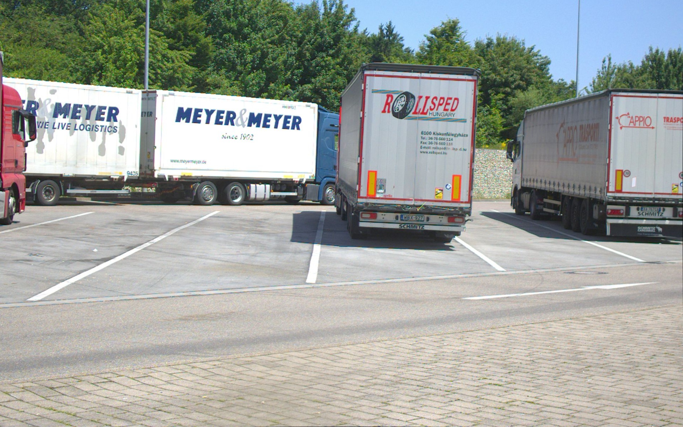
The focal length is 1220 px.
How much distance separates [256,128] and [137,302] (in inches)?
1199

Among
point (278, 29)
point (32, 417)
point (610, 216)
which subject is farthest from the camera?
point (278, 29)

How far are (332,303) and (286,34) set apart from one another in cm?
4396

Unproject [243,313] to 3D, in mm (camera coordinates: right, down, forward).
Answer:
(-1124, 1216, 14302)

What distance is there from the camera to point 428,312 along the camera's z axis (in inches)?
567

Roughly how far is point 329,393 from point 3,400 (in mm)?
2109

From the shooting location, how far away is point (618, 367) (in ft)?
31.5

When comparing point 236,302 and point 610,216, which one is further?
point 610,216

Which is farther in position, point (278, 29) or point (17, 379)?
point (278, 29)

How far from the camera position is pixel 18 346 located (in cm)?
1115

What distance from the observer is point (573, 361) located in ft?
32.4

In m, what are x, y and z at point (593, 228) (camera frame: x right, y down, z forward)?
(7.27, 0.55, 34.88)

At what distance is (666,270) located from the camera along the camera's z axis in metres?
23.1

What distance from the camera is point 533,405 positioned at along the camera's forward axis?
7.95 meters

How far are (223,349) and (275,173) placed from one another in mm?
35653

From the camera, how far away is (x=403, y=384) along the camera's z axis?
8.55m

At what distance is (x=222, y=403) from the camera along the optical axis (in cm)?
777

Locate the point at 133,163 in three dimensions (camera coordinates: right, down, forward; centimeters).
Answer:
(-706, -157, 4184)

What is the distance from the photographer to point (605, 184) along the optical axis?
3325cm

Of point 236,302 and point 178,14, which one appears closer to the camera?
point 236,302

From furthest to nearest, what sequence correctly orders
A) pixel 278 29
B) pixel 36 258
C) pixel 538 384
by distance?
pixel 278 29 > pixel 36 258 > pixel 538 384

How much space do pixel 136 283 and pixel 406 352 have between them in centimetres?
857

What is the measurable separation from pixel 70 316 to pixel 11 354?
11.1 feet
